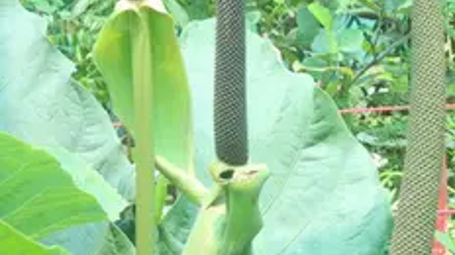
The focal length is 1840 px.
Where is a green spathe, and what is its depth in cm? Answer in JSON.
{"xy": [161, 77], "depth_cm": 140.3}
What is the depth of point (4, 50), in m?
1.699
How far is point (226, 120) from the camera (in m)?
1.231
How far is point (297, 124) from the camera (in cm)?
163.5
